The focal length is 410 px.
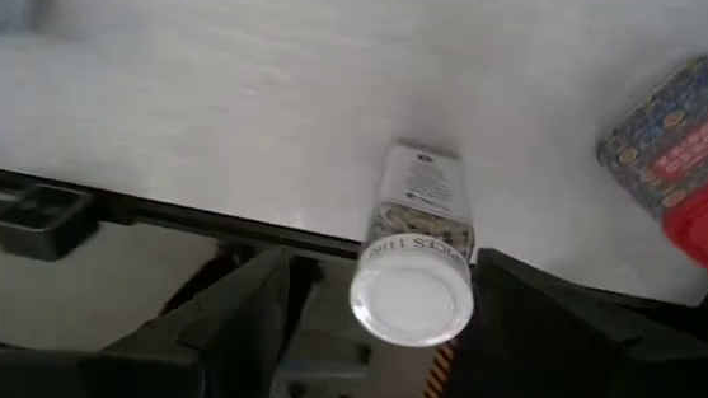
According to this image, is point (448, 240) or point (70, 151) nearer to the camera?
point (448, 240)

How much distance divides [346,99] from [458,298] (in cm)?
12.7

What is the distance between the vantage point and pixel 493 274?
9.9cm

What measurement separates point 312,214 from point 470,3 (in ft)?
0.498

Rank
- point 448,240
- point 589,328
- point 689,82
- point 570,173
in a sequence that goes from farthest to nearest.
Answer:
point 570,173, point 689,82, point 448,240, point 589,328

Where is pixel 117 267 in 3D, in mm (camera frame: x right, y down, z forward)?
(-190, 55, 324)

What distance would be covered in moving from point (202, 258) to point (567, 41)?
0.265 metres

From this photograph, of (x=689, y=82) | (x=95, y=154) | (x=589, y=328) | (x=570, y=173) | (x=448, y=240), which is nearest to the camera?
(x=589, y=328)

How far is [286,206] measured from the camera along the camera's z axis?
27.0cm

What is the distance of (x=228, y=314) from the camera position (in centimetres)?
6.8

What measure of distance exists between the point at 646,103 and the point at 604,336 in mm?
176

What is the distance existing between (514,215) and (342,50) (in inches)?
5.32

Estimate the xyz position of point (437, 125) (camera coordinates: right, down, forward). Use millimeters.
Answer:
(45, -40, 223)

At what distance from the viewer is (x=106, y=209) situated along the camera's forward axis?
292mm

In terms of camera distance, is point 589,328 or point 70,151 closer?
point 589,328

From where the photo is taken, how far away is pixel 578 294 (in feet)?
0.257

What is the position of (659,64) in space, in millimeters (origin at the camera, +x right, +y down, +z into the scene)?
(140, -62, 189)

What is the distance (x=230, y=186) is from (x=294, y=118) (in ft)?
0.227

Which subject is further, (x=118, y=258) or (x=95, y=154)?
(x=118, y=258)

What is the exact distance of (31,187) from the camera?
0.277 m

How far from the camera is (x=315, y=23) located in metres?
0.209

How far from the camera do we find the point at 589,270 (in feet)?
0.824

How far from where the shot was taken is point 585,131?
0.210 m
